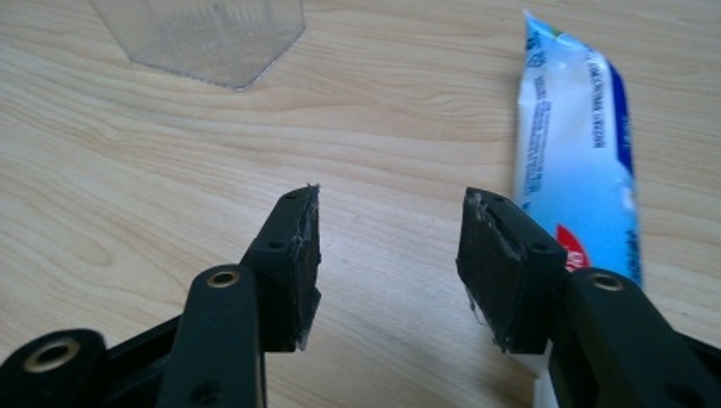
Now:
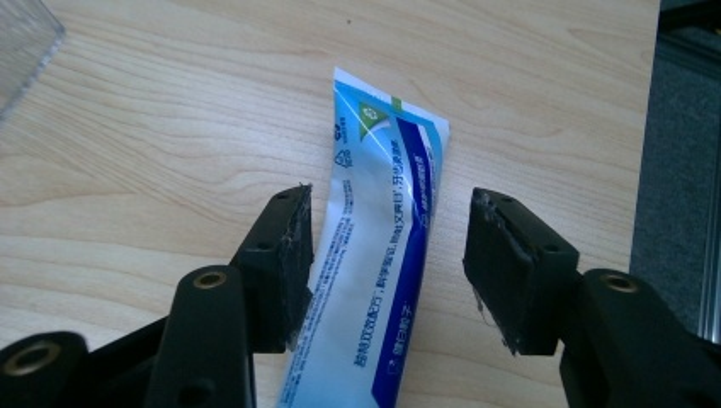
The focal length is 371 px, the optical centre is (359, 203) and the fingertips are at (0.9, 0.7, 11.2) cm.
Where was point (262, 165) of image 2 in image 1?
[456, 90]
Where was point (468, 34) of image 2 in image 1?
[596, 23]
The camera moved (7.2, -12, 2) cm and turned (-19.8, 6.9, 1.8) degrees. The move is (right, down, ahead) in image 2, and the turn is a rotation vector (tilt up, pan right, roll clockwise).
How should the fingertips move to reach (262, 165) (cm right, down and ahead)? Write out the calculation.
In image 1: (456, 90)
Lens distortion: small
Corrected for the turn = (456, 90) rotated by (19.8, -6.9, -1.8) degrees = (417, -71)
Shift in y = -71 - 165 = -236 px
Pixels from centre = -71 - 203 = -274 px
Depth = (focal length · move down - pixels from centre · move ahead) / shift = (371 · (-12) - (-274) · 2) / (-236) = (-4452 - (-548)) / (-236) = -3904 / (-236) = 16.5 cm
Right of the camera = (x - centre x) · depth / focal length = (262 - 359) · 16.5 / 371 = -4.3 cm
Down from the camera = (y - centre y) · depth / focal length = (165 - 203) · 16.5 / 371 = -1.7 cm
From the fingertips = (right, down, depth) - fingertips = (-4.3, -1.7, 16.5) - (0.9, 0.7, 11.2) = (-5.2, -2.4, 5.3) cm
Is that point where the fingertips would close? no
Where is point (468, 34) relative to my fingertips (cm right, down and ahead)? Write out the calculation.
In image 1: (596, 23)
Lens distortion: small
Corrected for the turn = (596, 23) rotated by (19.8, -6.9, -1.8) degrees = (582, -161)
Shift in y = -161 - 34 = -195 px
Pixels from centre = -161 - 203 = -364 px
Depth = (focal length · move down - pixels from centre · move ahead) / shift = (371 · (-12) - (-364) · 2) / (-195) = (-4452 - (-728)) / (-195) = -3724 / (-195) = 19.1 cm
Right of the camera = (x - centre x) · depth / focal length = (468 - 359) · 19.1 / 371 = 5.6 cm
Down from the camera = (y - centre y) · depth / focal length = (34 - 203) · 19.1 / 371 = -8.7 cm
From the fingertips = (right, down, depth) - fingertips = (5.6, -8.7, 19.1) - (0.9, 0.7, 11.2) = (4.7, -9.4, 7.9) cm
Is that point where the fingertips would close? no
